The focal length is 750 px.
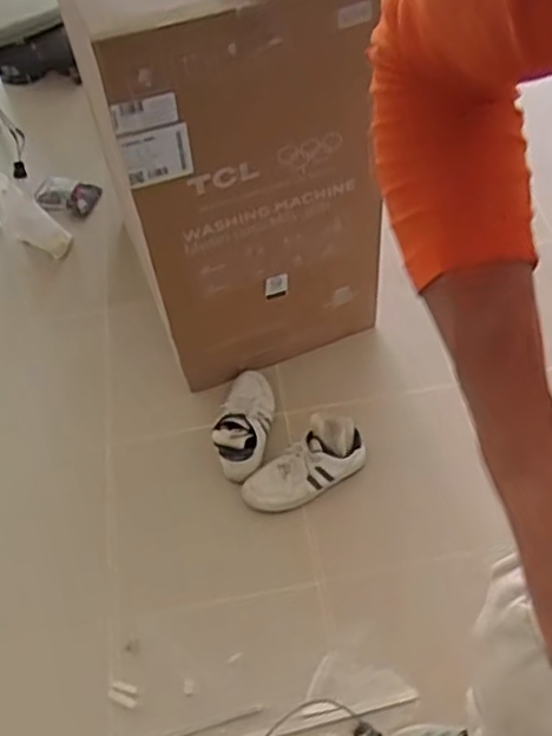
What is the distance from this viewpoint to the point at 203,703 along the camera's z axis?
1.406m

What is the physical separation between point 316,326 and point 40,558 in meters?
0.859

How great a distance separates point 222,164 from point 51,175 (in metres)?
1.089

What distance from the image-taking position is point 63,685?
5.637ft

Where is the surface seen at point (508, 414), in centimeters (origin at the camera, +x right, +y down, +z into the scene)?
(11.6, 2.3, 36.7)

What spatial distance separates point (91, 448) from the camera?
1.927m

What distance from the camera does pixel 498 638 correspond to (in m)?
0.609

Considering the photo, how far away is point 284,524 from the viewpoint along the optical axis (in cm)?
162.0

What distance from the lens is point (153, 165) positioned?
1336 mm

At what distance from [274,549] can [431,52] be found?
1.329m

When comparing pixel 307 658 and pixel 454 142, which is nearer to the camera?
pixel 454 142

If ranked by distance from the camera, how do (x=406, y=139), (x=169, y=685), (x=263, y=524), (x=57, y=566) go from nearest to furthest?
(x=406, y=139) → (x=169, y=685) → (x=263, y=524) → (x=57, y=566)

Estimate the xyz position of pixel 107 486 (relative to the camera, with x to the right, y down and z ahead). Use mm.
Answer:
(-405, 286, 1842)

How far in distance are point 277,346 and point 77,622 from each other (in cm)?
79.3

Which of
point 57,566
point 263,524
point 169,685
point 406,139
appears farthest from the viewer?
point 57,566

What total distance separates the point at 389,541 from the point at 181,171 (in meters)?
0.870

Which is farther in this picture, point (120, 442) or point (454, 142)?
point (120, 442)

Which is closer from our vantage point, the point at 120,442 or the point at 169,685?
the point at 169,685

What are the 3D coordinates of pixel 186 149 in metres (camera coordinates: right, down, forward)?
(-0.156, -0.386, 1.323)

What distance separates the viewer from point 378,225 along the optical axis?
169.3cm

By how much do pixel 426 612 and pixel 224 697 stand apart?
1.377 ft

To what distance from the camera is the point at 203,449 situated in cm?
179.4

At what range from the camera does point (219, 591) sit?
1.542 m
